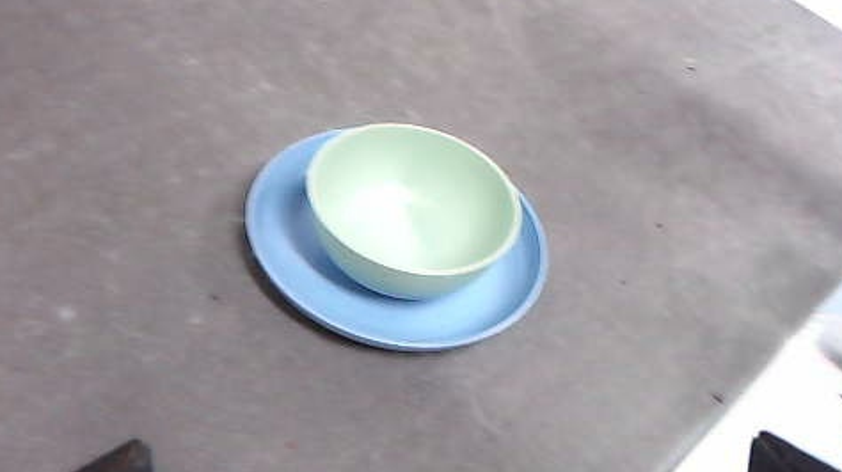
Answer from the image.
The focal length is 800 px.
[request] By how much, and which way, is the bowl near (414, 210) off to the side of the gripper?
A: 2.8 centimeters to the right
B: 2.8 centimeters to the left
[reply] B
[request] Test item: indicate whether the blue plate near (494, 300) is located left or right of the gripper.
A: right
B: left
[reply] A
[request] Looking at this photo, what's the depth of the bowl?
A: 56.3 centimeters
B: 85.0 centimeters
C: 193.4 centimeters
D: 128.2 centimeters
[reply] A
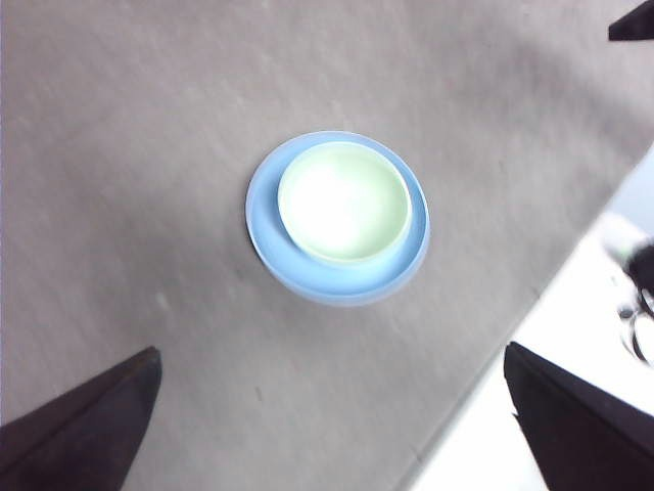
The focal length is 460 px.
[request] By how much, and which way, is the blue plate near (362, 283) off to the side of the gripper?
A: 2.9 centimeters to the left
B: 2.9 centimeters to the right
[reply] B
[request] Looking at this photo, what's the depth of the green bowl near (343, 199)?
A: 53.6 centimeters
B: 26.5 centimeters
[reply] A
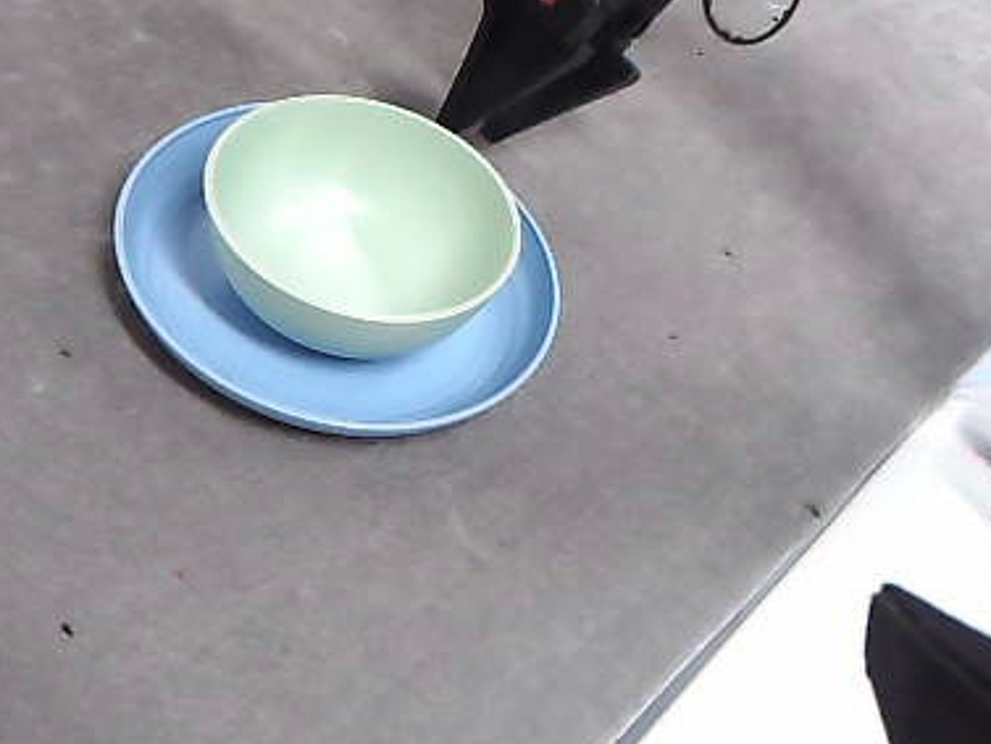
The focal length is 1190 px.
[request] By how much, and which way, is the blue plate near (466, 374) off to the side of the gripper?
[reply] 1.5 centimeters to the right
[request] Looking at this photo, what's the depth of the blue plate?
A: 33.1 centimeters
B: 52.0 centimeters
[reply] B
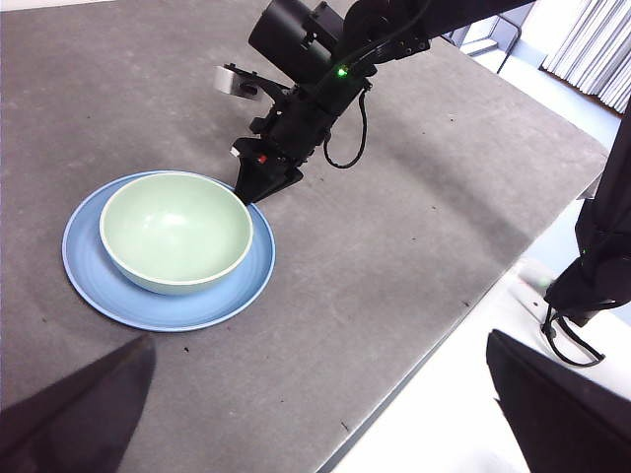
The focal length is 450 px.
[request] By how much, and which way, is the blue plate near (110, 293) off to the side of the gripper?
A: 20.0 centimeters to the left
B: 20.0 centimeters to the right
[reply] A
[request] Looking at this photo, what's the depth of the blue plate?
A: 22.1 centimeters
B: 42.2 centimeters
[reply] B
